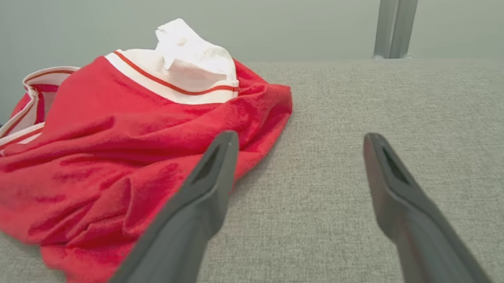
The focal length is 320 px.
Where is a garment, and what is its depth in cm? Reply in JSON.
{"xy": [98, 146], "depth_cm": 17.9}
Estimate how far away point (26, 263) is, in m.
0.181
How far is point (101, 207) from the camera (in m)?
0.163
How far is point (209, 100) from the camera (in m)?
0.245
